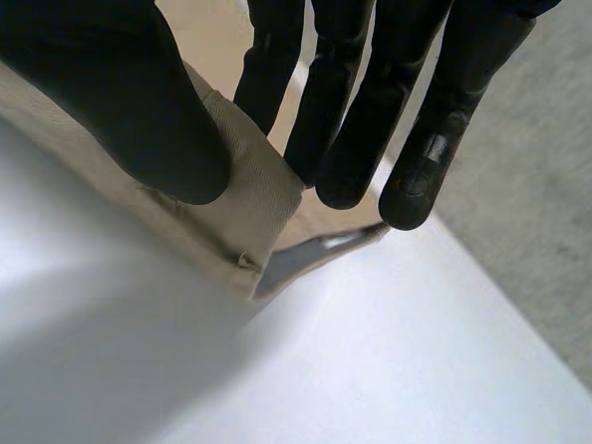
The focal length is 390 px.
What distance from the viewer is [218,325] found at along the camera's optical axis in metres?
0.219

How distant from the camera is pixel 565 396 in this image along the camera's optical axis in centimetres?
52.2

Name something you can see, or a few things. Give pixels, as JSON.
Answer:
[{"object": "cloth", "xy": [248, 202]}]

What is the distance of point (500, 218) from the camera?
24.11 inches

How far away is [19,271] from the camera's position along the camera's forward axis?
0.555 ft

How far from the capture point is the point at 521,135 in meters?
0.578

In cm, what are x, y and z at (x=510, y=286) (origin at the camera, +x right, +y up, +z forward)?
(33.6, -10.1, 62.3)

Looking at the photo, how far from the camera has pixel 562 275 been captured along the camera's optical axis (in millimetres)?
587

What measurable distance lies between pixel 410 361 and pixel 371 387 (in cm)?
6.4

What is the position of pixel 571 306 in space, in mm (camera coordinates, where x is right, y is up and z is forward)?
(407, -124, 589)

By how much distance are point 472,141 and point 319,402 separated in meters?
0.517

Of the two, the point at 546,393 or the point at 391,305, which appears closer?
the point at 391,305

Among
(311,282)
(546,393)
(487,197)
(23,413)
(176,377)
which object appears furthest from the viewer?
(487,197)

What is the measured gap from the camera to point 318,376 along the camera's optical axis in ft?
0.783

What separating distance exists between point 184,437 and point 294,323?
0.105 metres

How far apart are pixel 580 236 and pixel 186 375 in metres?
0.597

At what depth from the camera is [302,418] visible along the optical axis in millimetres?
212

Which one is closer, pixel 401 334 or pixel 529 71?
pixel 401 334
